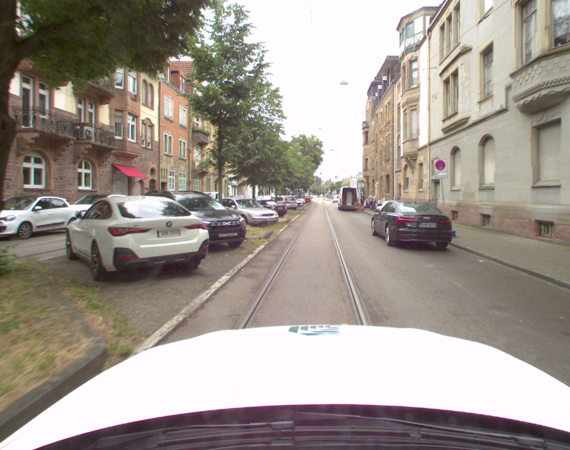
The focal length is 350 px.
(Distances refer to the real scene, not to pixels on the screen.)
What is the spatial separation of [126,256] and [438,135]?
61.2ft

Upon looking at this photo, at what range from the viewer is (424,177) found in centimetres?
2227

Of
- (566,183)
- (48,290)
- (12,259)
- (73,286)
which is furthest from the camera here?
(566,183)

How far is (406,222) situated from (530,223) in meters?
4.54

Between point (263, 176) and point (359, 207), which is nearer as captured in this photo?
point (263, 176)

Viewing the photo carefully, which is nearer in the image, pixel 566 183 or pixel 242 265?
pixel 242 265

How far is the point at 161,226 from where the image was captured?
20.1ft

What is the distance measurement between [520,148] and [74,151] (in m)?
23.4

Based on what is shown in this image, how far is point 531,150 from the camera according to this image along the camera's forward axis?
10.6 metres

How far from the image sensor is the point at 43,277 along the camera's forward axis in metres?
6.12

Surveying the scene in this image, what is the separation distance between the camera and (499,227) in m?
12.8

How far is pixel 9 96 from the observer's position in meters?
6.04

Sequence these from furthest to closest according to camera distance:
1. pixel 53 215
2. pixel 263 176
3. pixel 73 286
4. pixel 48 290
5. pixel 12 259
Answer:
pixel 263 176, pixel 53 215, pixel 12 259, pixel 73 286, pixel 48 290

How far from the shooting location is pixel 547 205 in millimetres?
9918

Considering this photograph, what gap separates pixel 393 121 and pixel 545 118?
22.2 meters

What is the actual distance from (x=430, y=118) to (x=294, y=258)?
1677cm

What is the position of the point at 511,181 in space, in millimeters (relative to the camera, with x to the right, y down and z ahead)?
(8233, -1555, 11857)

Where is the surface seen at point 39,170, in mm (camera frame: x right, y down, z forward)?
(-13374, -3029, 19975)

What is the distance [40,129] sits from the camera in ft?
58.7

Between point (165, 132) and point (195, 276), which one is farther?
point (165, 132)

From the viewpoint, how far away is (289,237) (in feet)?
42.4

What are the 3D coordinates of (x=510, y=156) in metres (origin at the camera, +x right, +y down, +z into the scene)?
(8.24, -2.46, 11.85)

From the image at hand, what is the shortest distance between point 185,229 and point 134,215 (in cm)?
88
